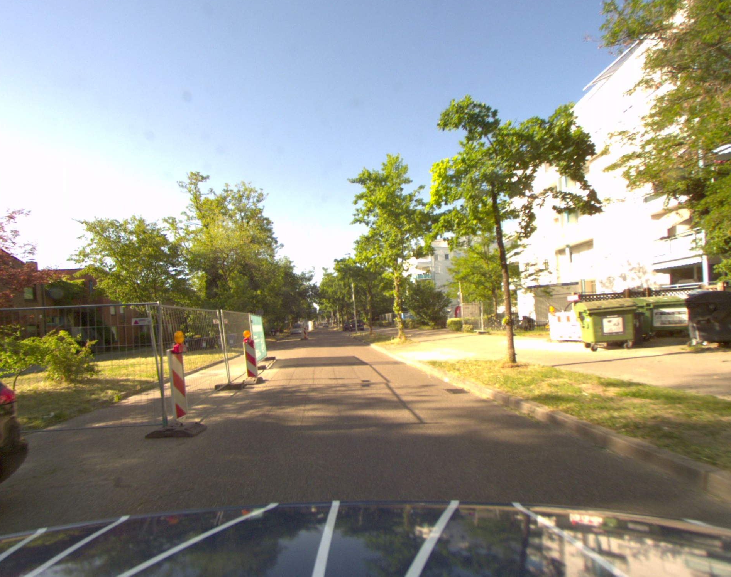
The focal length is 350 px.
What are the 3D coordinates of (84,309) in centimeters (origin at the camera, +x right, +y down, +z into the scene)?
(-2761, 206, 3194)

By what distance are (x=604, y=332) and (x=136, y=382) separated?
46.3ft

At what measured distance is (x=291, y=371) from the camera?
11.5 metres

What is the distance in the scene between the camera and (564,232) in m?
30.0

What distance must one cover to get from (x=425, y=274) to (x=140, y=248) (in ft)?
206

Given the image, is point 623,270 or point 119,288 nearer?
point 119,288

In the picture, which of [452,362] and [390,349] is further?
[390,349]

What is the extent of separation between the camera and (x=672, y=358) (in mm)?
9183

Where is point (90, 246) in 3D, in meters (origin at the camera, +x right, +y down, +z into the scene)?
(-18.00, -2.73, 21.72)

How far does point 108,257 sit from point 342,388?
20687 millimetres

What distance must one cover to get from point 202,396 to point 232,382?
73.2 inches

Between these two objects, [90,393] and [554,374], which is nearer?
[554,374]

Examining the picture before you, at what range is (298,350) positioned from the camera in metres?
20.8

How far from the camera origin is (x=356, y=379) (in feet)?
32.4

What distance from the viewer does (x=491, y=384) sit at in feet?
24.6

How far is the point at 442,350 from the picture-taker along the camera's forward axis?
15.6m

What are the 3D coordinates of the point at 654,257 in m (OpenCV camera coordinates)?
(15.80, -1.55, 21.29)

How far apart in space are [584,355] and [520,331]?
9.65 meters

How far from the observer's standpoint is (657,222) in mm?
21895

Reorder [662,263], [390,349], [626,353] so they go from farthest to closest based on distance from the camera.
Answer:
[662,263] > [390,349] > [626,353]

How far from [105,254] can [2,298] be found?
1669 cm

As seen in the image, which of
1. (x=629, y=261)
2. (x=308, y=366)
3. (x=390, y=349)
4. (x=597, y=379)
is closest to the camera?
(x=597, y=379)

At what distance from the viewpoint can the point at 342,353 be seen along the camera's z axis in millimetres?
17200
